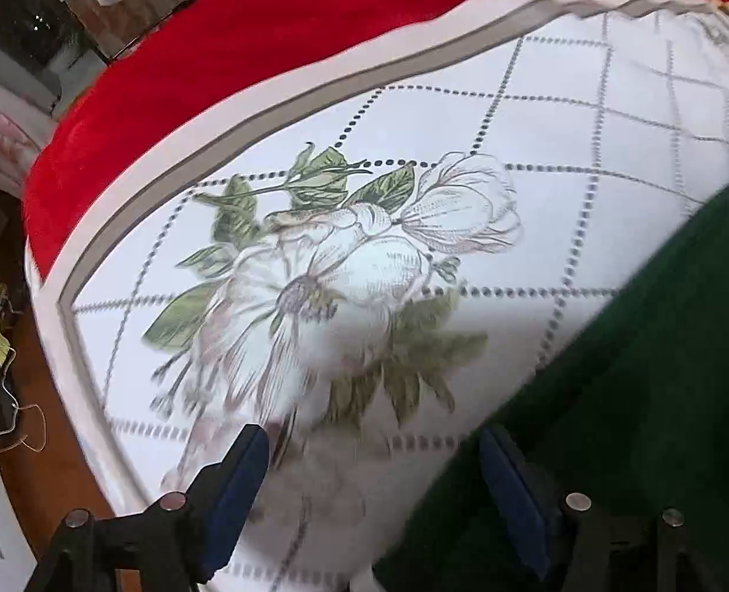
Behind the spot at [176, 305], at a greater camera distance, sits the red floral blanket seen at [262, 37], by 1.7 in.
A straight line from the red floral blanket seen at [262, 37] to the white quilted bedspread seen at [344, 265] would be 6.8 in long.
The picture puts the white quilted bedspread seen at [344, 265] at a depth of 5.1 in.
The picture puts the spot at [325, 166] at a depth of 5.6 in.
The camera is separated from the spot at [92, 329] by 5.5 in.
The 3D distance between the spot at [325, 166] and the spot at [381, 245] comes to 1.7 in.
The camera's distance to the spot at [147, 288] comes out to 5.5 in.
